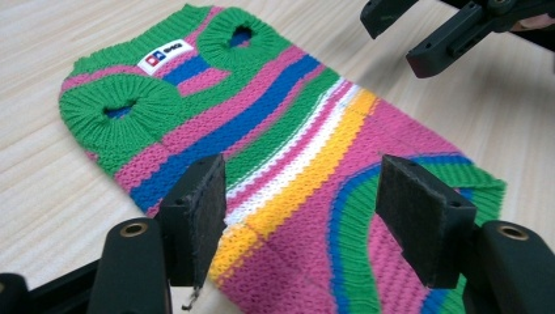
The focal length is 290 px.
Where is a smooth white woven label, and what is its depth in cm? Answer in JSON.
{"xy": [165, 55], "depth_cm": 19.3}
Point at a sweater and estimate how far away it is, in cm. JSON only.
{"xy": [282, 162], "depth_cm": 16.4}
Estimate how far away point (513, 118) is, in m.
0.23
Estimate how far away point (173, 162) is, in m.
0.15
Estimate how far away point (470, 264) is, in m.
0.07
